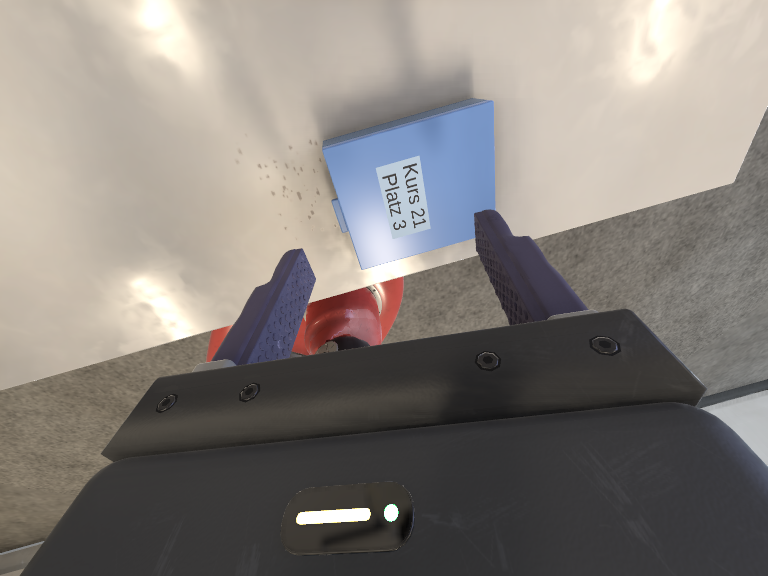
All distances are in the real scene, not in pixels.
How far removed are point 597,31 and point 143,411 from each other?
29.6cm

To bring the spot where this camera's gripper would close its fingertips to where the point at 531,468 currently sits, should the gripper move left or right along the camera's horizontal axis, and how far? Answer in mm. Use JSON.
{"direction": "right", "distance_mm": 18}

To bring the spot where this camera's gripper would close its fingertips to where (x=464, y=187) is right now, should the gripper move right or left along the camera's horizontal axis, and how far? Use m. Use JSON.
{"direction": "right", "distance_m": 0.051}

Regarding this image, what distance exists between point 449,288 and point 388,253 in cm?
104.7

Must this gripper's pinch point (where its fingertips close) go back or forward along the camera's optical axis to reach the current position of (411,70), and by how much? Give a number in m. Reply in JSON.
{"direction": "forward", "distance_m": 0.038}

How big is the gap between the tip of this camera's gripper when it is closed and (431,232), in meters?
0.076

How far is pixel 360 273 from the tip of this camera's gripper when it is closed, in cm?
11.7

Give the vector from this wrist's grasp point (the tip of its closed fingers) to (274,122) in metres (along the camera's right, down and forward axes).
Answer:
(-0.072, -0.085, 0.042)

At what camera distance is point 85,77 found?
16.8 cm

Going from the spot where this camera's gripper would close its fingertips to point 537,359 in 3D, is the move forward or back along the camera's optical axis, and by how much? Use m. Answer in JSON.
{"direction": "back", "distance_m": 0.095}

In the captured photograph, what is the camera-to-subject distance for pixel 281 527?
4.3cm

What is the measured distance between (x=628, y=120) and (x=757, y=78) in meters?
0.097

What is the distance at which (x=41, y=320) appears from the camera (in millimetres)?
245

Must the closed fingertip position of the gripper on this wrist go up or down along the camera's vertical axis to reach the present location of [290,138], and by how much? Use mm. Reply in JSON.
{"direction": "up", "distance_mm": 78}

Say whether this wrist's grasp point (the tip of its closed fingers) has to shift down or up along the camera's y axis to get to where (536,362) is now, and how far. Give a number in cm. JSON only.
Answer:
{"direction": "down", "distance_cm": 3.3}

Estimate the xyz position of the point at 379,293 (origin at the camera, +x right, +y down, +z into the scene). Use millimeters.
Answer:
(-9, 11, 632)

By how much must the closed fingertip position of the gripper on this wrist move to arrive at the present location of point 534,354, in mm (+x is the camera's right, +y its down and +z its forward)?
(26, 32, -94)

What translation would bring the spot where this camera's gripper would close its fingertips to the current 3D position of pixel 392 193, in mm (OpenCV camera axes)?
(3, -42, 46)

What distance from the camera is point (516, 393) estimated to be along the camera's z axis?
0.052 meters

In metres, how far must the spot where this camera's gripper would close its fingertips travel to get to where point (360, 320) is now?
0.395
